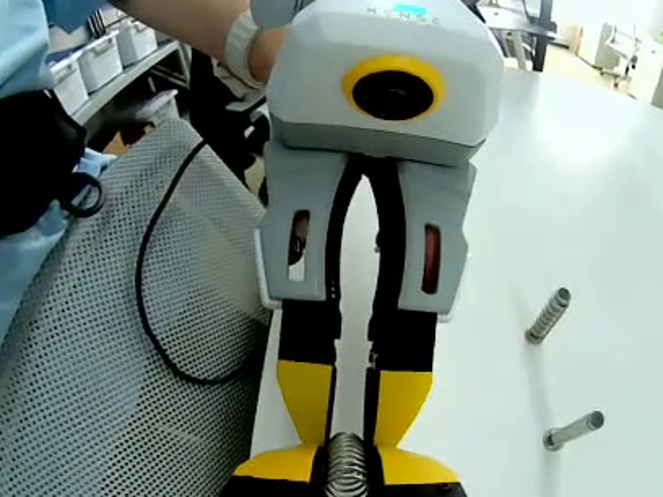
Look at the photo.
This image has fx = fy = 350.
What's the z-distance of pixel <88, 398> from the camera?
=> 6.2 in
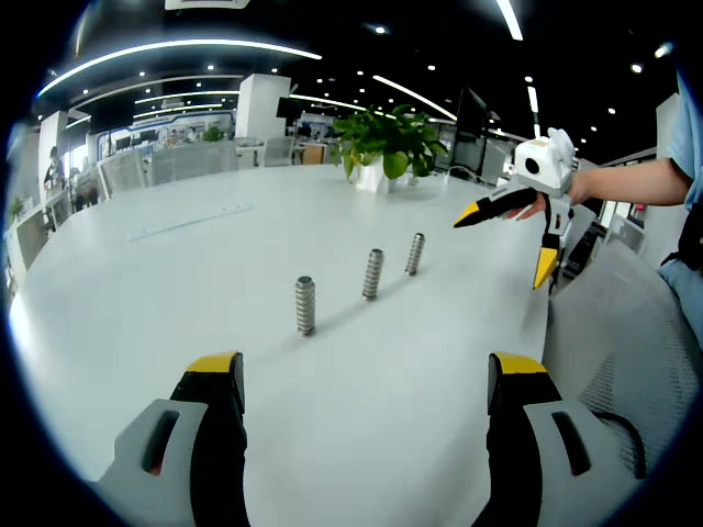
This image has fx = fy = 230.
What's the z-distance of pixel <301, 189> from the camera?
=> 26.3 in
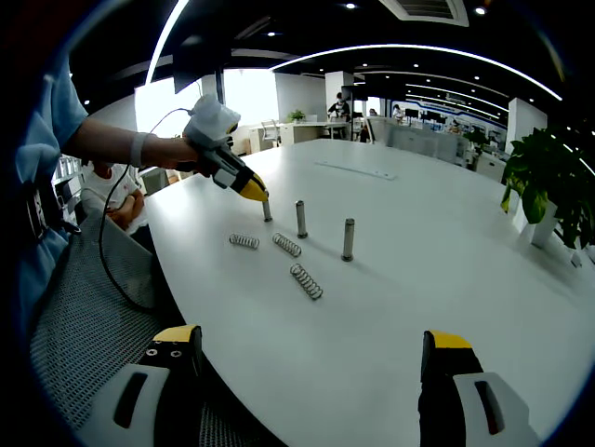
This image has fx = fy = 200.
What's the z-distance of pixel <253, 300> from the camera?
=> 8.4 in
